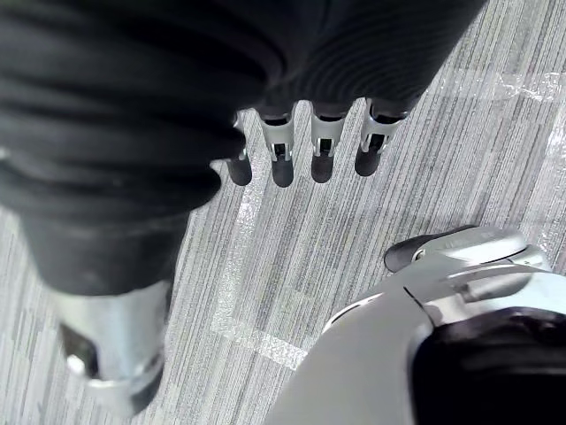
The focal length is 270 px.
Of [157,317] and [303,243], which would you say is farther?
[303,243]

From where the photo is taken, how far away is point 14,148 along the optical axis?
50mm

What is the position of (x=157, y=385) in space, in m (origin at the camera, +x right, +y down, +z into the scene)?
(-0.037, 0.050, 0.082)

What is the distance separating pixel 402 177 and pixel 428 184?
1.79 inches

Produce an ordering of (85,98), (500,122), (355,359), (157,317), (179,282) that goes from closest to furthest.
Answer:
(85,98) < (157,317) < (355,359) < (500,122) < (179,282)

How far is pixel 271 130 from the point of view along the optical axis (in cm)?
13.8

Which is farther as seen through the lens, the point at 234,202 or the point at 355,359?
the point at 234,202

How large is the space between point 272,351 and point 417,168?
1.553 feet

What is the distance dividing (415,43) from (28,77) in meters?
0.087

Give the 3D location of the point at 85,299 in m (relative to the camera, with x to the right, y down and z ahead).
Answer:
(-0.045, 0.018, 0.063)

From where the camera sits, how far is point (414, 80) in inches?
3.28

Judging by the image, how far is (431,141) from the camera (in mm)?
487

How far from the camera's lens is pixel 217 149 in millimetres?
64

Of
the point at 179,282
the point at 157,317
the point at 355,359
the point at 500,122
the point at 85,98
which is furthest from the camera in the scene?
the point at 179,282

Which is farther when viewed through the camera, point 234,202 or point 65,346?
point 234,202

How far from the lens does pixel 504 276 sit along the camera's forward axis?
16.8cm

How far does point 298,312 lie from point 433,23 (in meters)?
0.551

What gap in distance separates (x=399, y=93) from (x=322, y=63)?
3.2 centimetres

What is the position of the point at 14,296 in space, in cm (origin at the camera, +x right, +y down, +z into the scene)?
(-84.0, 23.5, 83.9)

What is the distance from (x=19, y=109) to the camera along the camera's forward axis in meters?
0.046

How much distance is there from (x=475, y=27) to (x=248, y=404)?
865mm

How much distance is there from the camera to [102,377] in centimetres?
6.7

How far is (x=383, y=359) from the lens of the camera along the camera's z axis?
119 mm
